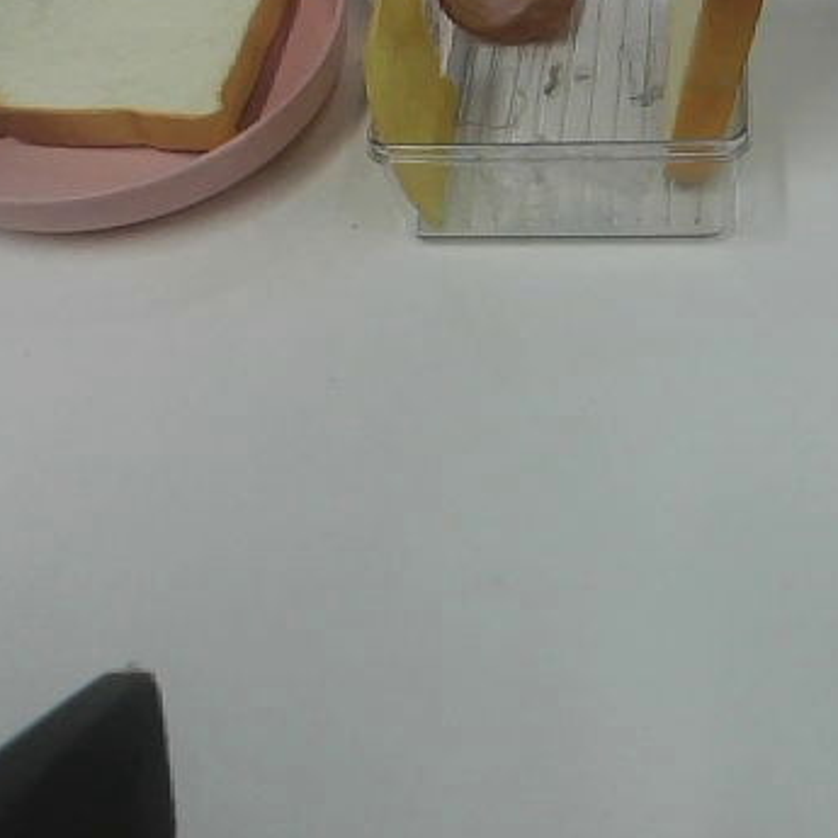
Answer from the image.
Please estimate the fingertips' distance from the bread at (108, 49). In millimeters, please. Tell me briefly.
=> Estimated at 450 mm.
